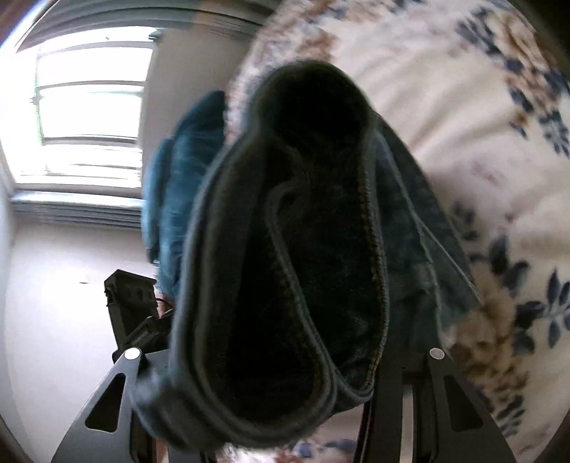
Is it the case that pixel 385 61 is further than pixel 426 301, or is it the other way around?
pixel 385 61

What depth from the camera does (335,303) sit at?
0.274 ft

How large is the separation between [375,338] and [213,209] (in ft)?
0.24

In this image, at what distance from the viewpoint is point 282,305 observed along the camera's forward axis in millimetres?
67

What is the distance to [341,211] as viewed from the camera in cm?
8.2

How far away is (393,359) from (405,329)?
0.03m

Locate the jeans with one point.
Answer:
(285, 249)

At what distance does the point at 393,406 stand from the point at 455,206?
0.456 feet

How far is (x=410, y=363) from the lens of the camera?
0.07 meters

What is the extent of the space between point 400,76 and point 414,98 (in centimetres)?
3.5

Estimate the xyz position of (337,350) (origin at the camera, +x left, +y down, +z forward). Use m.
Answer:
(-0.021, 0.043, 0.078)

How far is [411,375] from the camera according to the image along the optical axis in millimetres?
67

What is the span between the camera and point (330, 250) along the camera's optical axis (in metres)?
0.09

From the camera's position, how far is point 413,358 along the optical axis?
0.07m

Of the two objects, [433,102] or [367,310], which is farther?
[433,102]

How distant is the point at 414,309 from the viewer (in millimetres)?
99

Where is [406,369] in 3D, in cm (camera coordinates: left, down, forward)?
(-4.9, 5.2, 6.8)

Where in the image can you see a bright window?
(89,107)

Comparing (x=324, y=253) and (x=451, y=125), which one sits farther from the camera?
(x=451, y=125)
